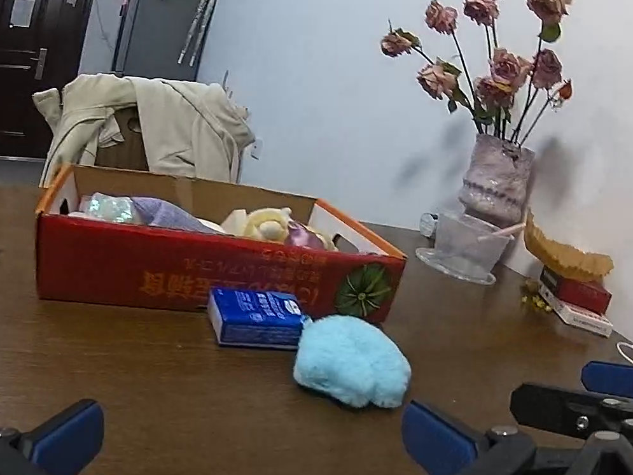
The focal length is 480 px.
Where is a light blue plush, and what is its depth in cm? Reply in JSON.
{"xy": [347, 360], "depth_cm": 31.4}
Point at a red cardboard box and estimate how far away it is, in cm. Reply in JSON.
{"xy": [99, 262], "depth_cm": 35.6}
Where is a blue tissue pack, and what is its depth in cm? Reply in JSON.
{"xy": [244, 317], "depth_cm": 35.6}
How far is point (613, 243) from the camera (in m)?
0.670
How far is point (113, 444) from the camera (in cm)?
23.6
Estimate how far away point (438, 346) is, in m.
0.449
